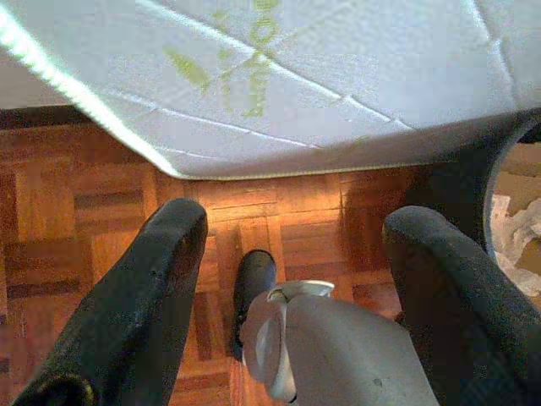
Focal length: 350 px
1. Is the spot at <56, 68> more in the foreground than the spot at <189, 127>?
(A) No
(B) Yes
(B)
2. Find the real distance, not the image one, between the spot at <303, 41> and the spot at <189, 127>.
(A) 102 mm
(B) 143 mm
(B)
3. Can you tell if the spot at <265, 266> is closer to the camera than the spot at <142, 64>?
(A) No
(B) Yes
(A)
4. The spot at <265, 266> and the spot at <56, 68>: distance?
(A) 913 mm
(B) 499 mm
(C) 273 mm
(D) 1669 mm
(B)
